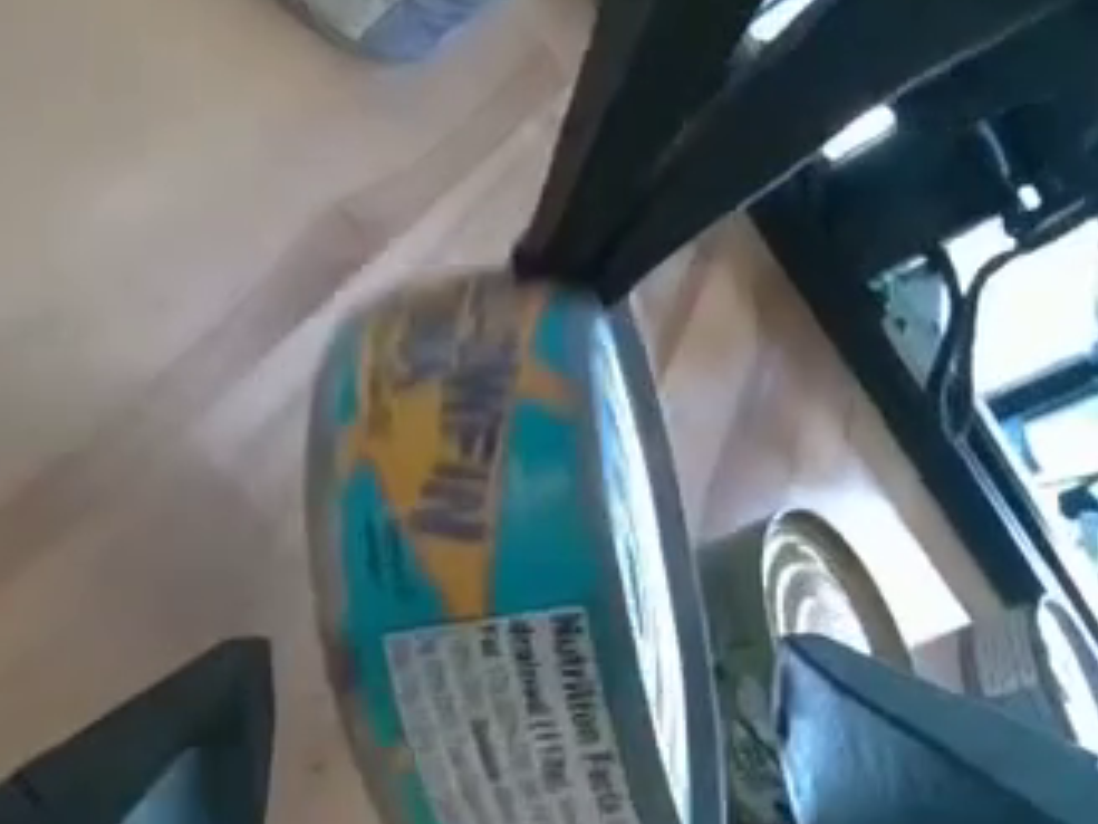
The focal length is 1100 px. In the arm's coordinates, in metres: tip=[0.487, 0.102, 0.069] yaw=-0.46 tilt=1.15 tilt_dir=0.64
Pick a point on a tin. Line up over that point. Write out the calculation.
Tin: at (500, 631)
Going straight down, the gripper lands at: (544, 682)
Gap right in the image: about -0.005 m
Gap up in the image: about 0.004 m
Image right, in the arm's axes = (cos(yaw), sin(yaw)) = (cos(-0.46), sin(-0.46)) = (0.896, -0.444)
Image up, in the arm's axes = (-sin(yaw), cos(yaw)) = (0.444, 0.896)
Move = gap right * image right + gap up * image up = -0.005 * (0.896, -0.444) + 0.004 * (0.444, 0.896) = (-0.003, 0.006) m
Goal = tip + move = (0.487, 0.102) + (-0.003, 0.006) = (0.484, 0.108) m
Distance to move = sqrt((-0.003)^2 + 0.006^2) = 0.007 m
Already lined up (within 0.02 m)? 0.007 < 0.02, so yes
